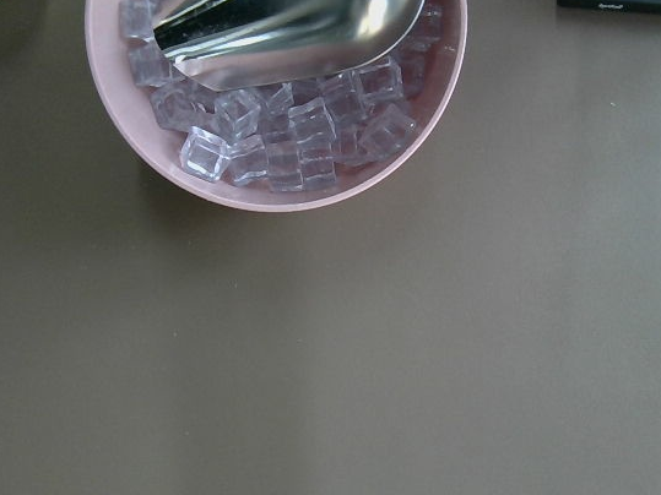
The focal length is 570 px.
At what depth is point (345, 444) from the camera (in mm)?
393

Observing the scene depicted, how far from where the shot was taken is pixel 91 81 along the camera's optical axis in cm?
40.4

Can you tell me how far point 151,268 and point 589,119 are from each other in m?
0.320

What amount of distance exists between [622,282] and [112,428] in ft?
1.211

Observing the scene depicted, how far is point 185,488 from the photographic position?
1.305 feet

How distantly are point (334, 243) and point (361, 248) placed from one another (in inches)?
0.75

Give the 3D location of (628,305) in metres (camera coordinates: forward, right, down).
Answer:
(0.384, 0.205, 0.040)

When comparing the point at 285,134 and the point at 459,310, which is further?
the point at 459,310

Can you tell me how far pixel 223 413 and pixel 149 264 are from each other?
117 millimetres

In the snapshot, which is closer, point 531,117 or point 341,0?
point 341,0

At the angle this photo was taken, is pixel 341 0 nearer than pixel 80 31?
Yes

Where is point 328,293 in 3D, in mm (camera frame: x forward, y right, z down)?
(394, -2, 32)

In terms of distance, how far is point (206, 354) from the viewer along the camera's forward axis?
1.305 ft

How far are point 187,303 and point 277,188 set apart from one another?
0.390ft

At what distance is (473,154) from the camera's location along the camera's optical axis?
1.281 feet

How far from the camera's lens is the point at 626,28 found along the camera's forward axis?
1.265 ft

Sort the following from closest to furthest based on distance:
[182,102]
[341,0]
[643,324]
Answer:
1. [341,0]
2. [182,102]
3. [643,324]

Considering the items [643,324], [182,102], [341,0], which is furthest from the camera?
[643,324]

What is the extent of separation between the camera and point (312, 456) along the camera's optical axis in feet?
1.291

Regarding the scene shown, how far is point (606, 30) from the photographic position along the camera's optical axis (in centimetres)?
38.6

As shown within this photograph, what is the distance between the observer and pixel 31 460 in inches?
15.86

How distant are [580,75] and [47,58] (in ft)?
1.217

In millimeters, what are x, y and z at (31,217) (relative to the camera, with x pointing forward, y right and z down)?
(404, -210, -21)
